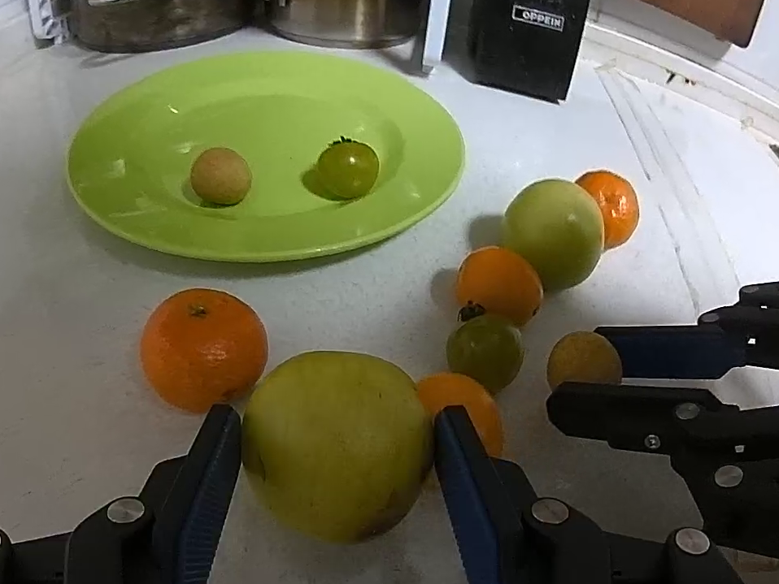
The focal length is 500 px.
**Question:** Which side of the small green tomato located at column 346, row 170 would I tap, right or left as seen in the image, to move it closer to the small tan round fruit located at column 219, row 177?
**Answer:** right

**Question:** Which side of the bright orange mandarin located at column 203, row 349 is the midpoint between the small yellowish-brown fruit located at column 582, row 360 and the bright orange mandarin located at column 203, row 349, left or right?
**Answer:** right

**Question:** Which vertical line of a 3x3 composition grid lies closer to the small tan round fruit located at column 219, row 177: left or right?
**Answer:** left

**Question:** To move the bright orange mandarin located at column 203, row 349 off the picture by the shortest route, should it be slid right or left?
**Answer:** left

**Question:** In a pixel editor, which arrow, right or left, would you hold to drag a marker placed on the small green tomato located at column 346, row 170 over to the small yellowish-brown fruit located at column 582, row 360?
**Answer:** right

**Question:** For which would a laser rangefinder at the camera measure a shorter light flight time: the small tan round fruit located at column 219, row 177 or the bright orange mandarin located at column 203, row 349?
**Answer:** the bright orange mandarin

